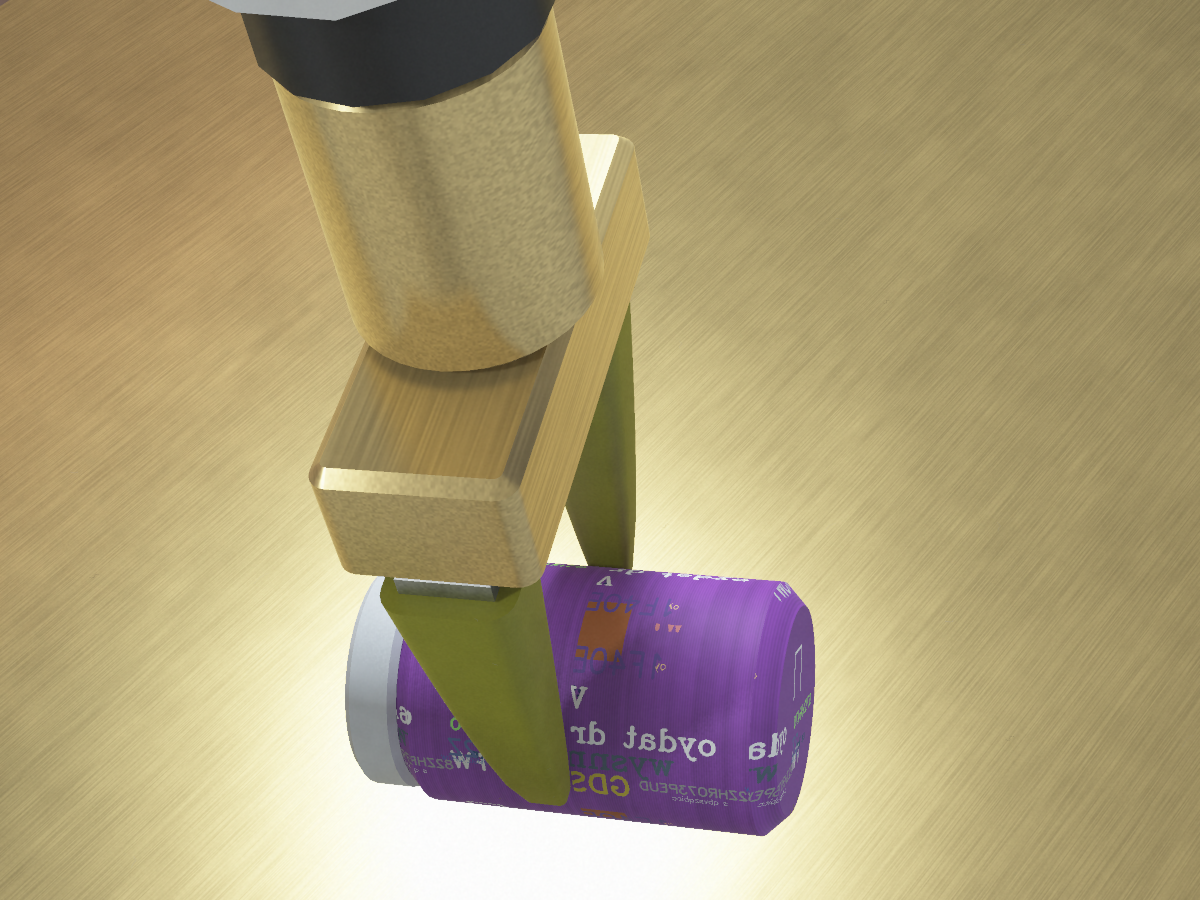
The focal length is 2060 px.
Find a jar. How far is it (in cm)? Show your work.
Pixel: (636, 701)
Edge pixels: (566, 813), (593, 566)
Span in the image = sqrt((593 - 566)**2 + (813 - 566)**2) = 248 px
Real span ~ 6.8 cm
Distance = focal length * real span / span in the image = 2060 * 6.8 / 248 = 56.5 cm
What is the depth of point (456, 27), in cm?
38.4
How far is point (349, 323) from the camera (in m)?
0.859
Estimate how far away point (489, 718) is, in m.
0.494
